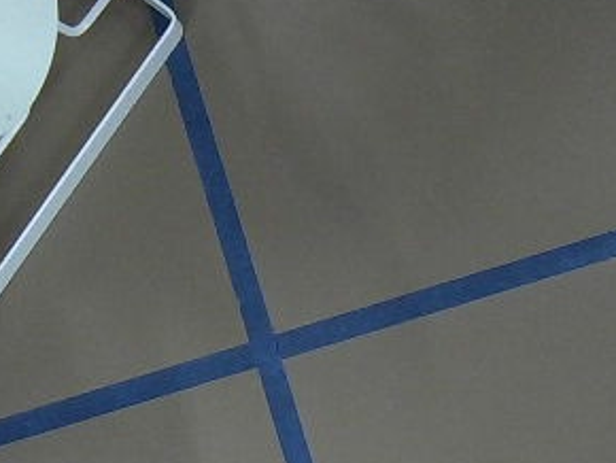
depth at the point at (175, 383): 38 centimetres
the point at (595, 391) ↔ the point at (175, 383) distance: 16 centimetres
camera depth of the point at (232, 340): 38 centimetres
depth at the point at (279, 253): 39 centimetres
